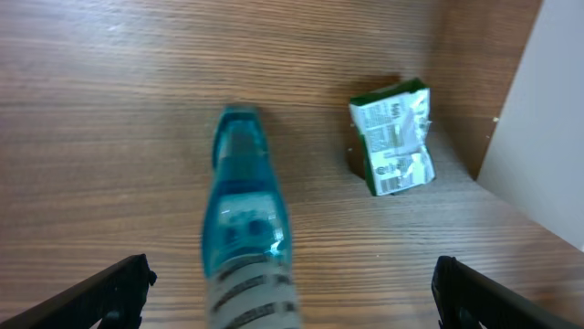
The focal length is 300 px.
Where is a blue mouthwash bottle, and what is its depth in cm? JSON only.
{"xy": [252, 300], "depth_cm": 8.9}
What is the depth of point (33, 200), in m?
0.230
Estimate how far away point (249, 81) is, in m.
0.220
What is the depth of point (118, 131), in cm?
21.9
